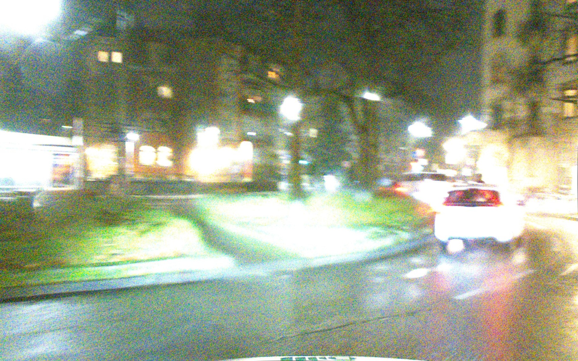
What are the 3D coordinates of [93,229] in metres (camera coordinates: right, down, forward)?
(-3.07, 0.76, 7.45)

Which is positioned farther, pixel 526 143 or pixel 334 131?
pixel 334 131

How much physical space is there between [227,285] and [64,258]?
2377 mm

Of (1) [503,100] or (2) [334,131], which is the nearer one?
(1) [503,100]

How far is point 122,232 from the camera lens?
7.55 meters

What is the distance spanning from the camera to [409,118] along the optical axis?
22733mm

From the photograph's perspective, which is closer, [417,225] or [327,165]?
[417,225]

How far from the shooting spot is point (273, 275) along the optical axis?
801cm

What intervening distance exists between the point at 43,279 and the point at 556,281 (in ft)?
24.5

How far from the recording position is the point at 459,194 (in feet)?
36.6

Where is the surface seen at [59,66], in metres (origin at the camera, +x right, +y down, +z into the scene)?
(-4.89, -2.22, 10.14)

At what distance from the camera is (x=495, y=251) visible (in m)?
10.6

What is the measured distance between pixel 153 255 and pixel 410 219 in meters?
8.51

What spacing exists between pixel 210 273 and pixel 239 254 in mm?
1383

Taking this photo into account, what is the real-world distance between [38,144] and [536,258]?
20.8m

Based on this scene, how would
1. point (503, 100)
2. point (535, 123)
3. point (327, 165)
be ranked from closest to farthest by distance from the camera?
point (535, 123) → point (503, 100) → point (327, 165)

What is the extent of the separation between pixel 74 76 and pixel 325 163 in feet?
198

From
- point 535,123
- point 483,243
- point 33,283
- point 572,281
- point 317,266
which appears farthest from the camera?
point 535,123

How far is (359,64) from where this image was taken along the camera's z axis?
16.3 m

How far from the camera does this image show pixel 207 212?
1433cm

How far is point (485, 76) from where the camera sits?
39.2m

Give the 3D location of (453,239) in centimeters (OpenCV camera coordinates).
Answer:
(360, 132, 1096)

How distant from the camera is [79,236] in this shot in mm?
7268
